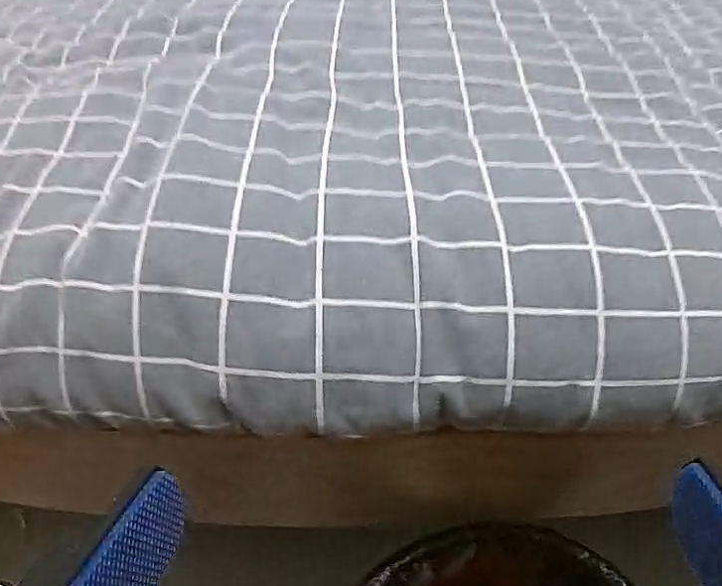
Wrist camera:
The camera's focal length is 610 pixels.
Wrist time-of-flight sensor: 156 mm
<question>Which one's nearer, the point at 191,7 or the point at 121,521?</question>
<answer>The point at 121,521.</answer>
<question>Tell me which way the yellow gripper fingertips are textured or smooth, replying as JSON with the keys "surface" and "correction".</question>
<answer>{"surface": "textured", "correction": "The gripper fingertips are blue, not yellow."}</answer>
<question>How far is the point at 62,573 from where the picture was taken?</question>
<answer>0.077 m.</answer>
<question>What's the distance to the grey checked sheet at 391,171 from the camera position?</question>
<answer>0.350 m.</answer>
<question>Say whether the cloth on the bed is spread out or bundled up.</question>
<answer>The cloth is spread out over the bed, with some slight wrinkles.</answer>
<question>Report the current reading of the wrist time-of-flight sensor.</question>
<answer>156 mm</answer>
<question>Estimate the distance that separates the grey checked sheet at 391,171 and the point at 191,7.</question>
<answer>0.322 m.</answer>
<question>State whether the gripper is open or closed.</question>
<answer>The gripper is open, with its two fingers wide apart.</answer>
